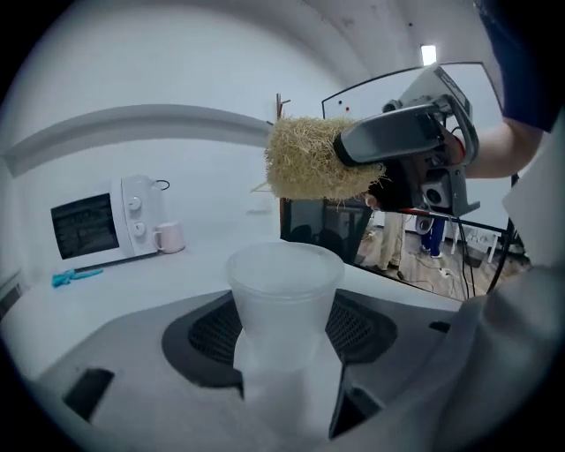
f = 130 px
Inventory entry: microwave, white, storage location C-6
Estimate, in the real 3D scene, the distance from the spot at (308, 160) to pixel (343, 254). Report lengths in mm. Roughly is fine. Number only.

562

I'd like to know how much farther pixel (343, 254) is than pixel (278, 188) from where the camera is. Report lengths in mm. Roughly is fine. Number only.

458

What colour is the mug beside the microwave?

Pale pink

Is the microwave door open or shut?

The microwave door is shut.

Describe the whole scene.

A hand-held gripper holds a block of straw-like material near a translucent tub in the foreground. Behind the tub is a white surface with a microwave, a mug and a small blue item on it. On the right are a person's arm and a dark-framed panel, with other people's legs visible in the background.

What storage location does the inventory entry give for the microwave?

The inventory entry gives its storage location as C-6.

